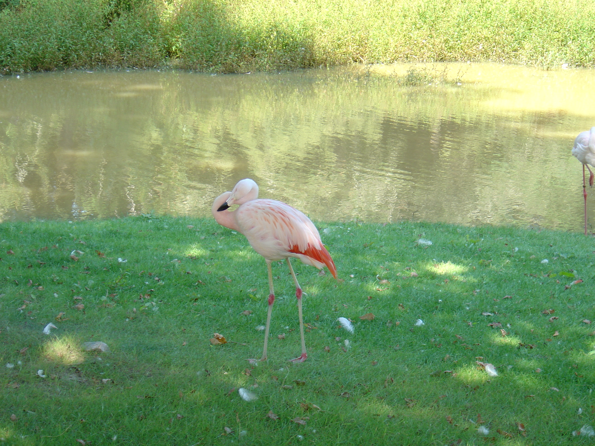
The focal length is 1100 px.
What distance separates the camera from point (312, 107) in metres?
28.3

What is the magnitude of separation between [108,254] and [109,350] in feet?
11.1

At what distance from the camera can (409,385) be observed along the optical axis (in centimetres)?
727

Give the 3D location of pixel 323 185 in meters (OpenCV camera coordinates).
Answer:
(0.43, -0.62, 18.11)

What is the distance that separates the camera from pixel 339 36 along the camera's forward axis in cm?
3866

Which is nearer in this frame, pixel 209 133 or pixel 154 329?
pixel 154 329

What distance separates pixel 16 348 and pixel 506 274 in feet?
16.9

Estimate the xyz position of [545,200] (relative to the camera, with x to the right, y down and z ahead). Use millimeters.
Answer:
(3859, -348, 17156)

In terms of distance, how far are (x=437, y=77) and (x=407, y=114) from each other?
27.2ft

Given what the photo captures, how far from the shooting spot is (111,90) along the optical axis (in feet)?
100

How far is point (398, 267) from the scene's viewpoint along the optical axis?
11039mm

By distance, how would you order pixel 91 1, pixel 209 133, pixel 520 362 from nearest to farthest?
pixel 520 362 → pixel 209 133 → pixel 91 1

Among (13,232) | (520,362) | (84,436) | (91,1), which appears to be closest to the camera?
(84,436)

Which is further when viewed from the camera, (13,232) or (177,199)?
(177,199)

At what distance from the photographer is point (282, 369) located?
297 inches

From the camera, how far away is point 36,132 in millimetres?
22656

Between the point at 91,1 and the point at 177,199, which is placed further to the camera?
the point at 91,1

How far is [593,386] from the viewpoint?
7359 millimetres

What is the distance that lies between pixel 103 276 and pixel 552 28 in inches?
1317

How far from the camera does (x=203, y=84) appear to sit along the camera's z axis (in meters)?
32.9

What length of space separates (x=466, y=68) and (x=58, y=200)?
25285mm

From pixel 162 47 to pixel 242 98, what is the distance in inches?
364

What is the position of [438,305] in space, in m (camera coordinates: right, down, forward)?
(1.21, 0.71, 9.49)
